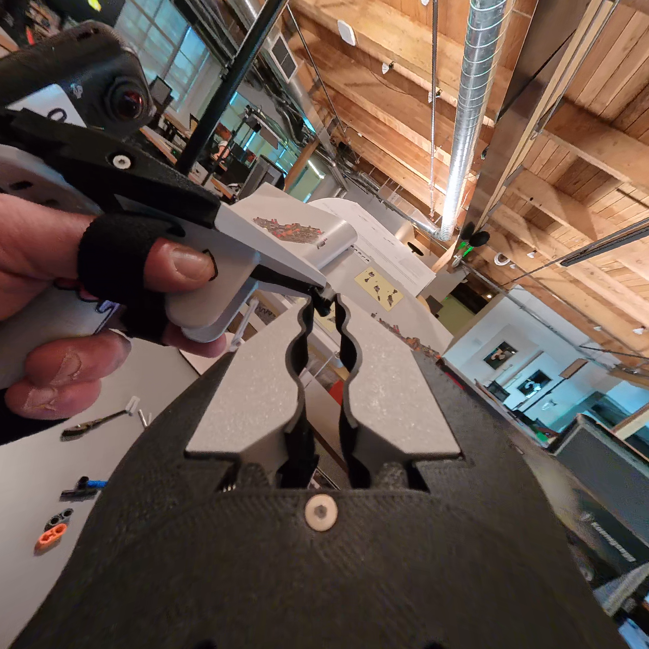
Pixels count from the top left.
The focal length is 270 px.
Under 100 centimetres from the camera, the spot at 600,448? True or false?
true

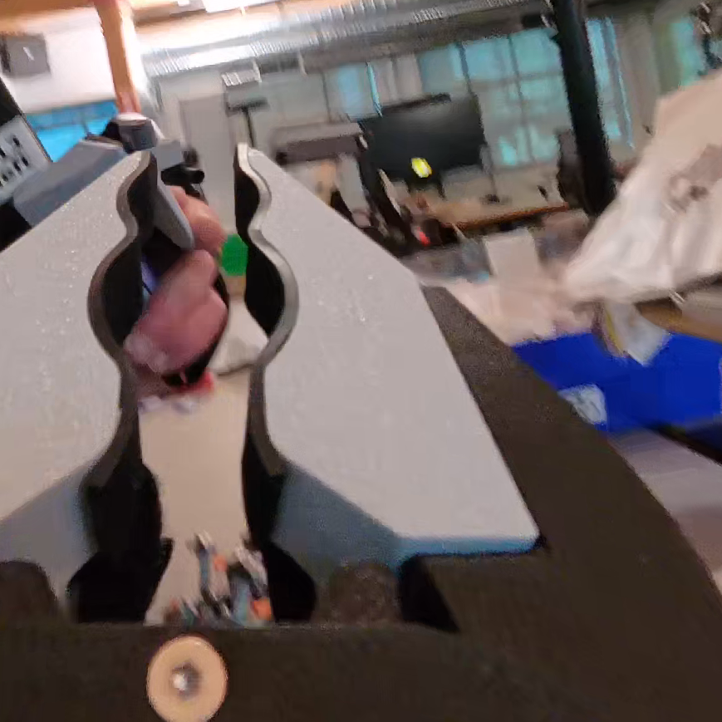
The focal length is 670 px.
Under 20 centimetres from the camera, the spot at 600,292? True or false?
false

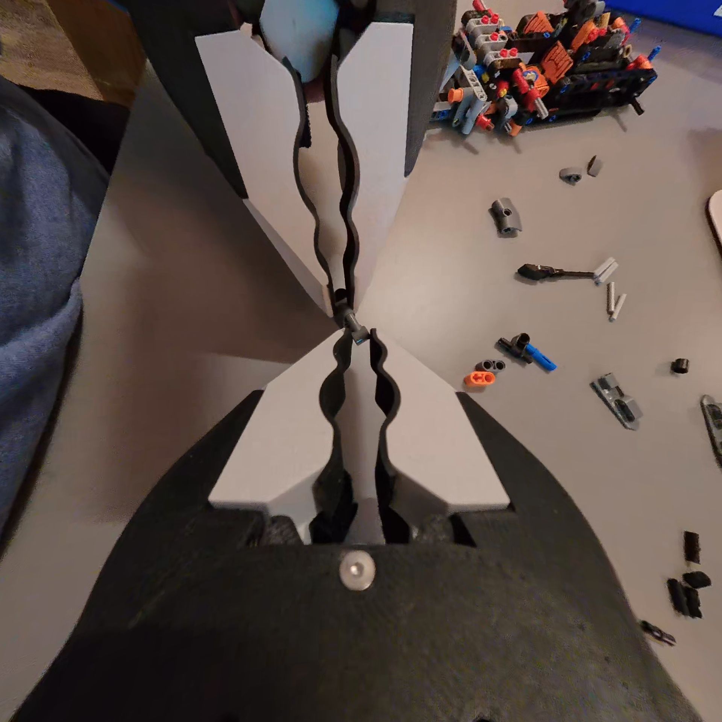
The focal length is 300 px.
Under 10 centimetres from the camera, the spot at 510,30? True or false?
false

